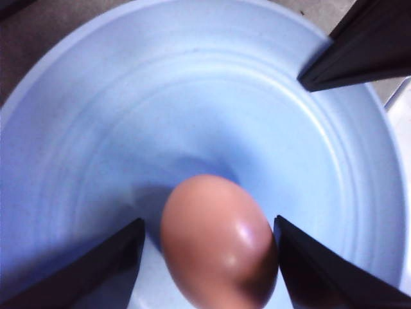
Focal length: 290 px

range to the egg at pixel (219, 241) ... 10.2 centimeters
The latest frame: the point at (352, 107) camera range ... 16.5 centimeters
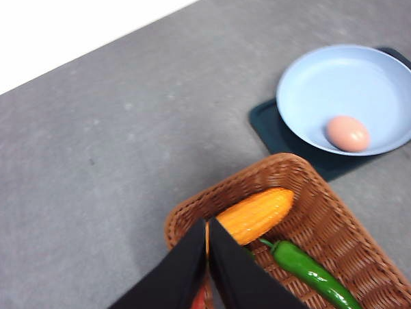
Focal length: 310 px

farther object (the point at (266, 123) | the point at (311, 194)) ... The point at (266, 123)
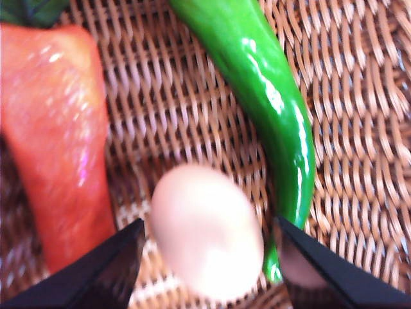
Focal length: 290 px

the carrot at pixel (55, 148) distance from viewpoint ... 10.1 centimeters
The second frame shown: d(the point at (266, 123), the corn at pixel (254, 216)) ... 18.3 centimeters
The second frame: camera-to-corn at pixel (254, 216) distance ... 37.0 centimeters
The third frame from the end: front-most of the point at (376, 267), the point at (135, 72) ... The point at (135, 72)
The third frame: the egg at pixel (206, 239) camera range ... 11.3 centimeters
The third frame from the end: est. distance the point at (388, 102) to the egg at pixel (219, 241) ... 28.9 centimeters
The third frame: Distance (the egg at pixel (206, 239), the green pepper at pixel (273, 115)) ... 6.0 centimeters
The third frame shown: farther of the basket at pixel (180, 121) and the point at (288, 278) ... The basket at pixel (180, 121)
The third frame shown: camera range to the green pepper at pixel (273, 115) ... 12.9 centimeters
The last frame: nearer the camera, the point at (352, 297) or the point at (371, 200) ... The point at (352, 297)
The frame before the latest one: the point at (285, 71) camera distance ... 55.3 centimeters
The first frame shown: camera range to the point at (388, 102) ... 30.9 centimeters
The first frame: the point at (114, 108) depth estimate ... 13.2 centimeters
